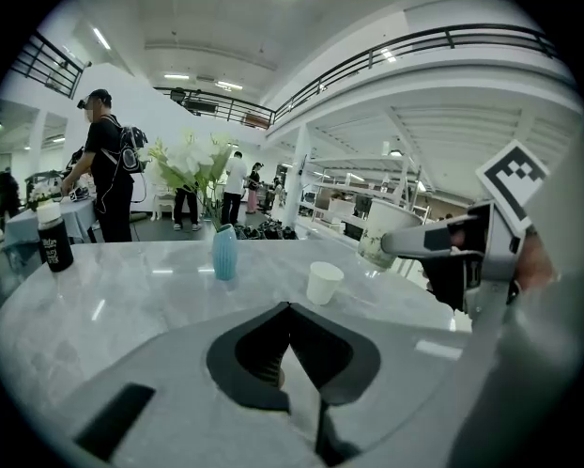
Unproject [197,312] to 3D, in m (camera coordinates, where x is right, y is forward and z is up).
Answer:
(-0.163, 0.200, -0.136)

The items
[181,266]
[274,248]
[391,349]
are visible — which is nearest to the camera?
[391,349]

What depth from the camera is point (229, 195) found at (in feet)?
8.079

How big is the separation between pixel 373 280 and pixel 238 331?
47.6 cm

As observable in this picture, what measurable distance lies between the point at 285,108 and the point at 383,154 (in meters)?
3.749

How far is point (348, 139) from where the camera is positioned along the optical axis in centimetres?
318.5

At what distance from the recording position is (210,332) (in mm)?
175

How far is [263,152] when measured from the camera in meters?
4.686

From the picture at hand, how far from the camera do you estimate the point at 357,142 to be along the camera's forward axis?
319.7cm

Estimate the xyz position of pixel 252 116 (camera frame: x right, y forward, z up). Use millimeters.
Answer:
(-1289, 3721, 3830)

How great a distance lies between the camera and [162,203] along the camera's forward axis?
2.207 meters

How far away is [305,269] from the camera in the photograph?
42.2cm

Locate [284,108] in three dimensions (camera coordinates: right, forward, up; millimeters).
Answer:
(-211, 3510, 3858)

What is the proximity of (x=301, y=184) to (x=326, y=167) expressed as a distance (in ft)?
2.151

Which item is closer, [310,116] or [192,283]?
[192,283]

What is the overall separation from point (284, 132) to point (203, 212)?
9.414 feet

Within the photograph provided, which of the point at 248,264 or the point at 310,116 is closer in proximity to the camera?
the point at 248,264

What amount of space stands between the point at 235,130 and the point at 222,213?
120.08 inches

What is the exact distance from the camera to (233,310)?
0.747 feet

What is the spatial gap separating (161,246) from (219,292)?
279 millimetres

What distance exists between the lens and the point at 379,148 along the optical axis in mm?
3085

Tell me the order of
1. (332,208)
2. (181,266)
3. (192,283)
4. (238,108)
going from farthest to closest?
1. (238,108)
2. (332,208)
3. (181,266)
4. (192,283)

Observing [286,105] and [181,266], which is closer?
[181,266]
